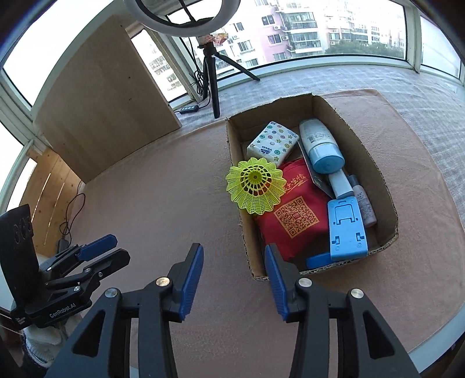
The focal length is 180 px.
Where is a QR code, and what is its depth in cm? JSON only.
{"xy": [293, 215], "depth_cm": 17.7}
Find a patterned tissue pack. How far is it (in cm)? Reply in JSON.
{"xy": [271, 144], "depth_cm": 24.6}
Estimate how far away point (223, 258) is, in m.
0.245
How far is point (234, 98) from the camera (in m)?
0.430
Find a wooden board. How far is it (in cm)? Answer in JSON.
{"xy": [101, 96], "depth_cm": 33.5}
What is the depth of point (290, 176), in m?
0.206
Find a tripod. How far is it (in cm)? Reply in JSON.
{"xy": [212, 78], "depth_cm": 35.1}
